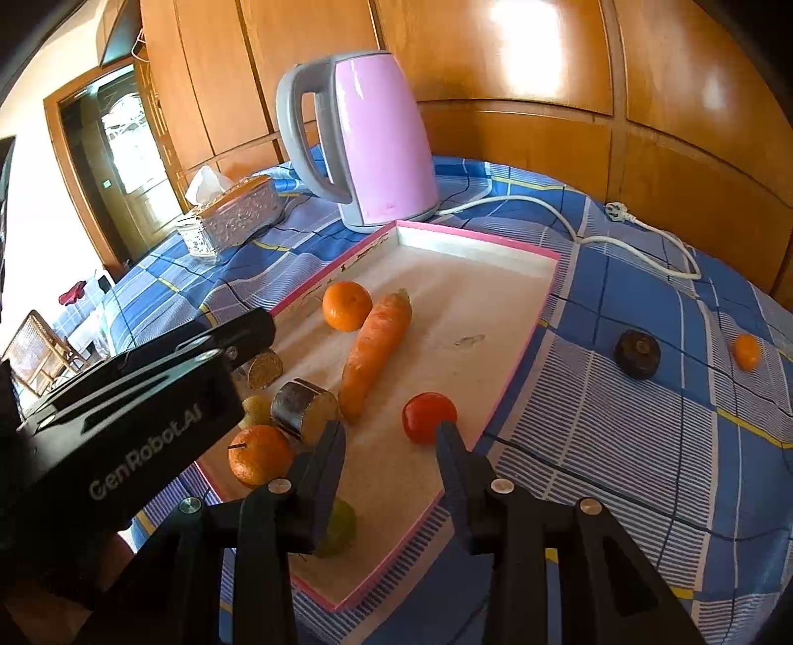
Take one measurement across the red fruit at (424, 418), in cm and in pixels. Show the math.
Physical span ≈ 3.0 cm
Edge pixels: (406, 435), (447, 397)
Apparent span = √((447 − 406)² + (435 − 397)²) = 56 px
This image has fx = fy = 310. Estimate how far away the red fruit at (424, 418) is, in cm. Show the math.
Distance = focal length × physical span / apparent span = 310 × 3.0 / 56 = 16.6 cm
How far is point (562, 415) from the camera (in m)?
0.17
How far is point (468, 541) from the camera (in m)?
0.06
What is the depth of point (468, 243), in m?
0.28
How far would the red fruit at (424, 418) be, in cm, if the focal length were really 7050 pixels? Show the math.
Distance = focal length × physical span / apparent span = 7050 × 3.0 / 56 = 377.7 cm
